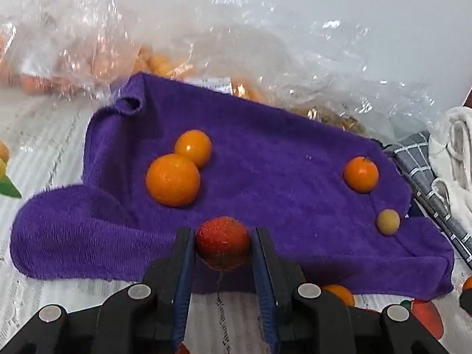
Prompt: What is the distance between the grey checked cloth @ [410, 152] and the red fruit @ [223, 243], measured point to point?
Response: Around 16.0 in

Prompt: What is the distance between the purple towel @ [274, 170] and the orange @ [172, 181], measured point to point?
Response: Around 5.1 in

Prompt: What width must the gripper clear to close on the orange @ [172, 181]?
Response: Around 1.5 in

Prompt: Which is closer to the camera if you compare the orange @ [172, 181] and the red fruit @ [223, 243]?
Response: The red fruit

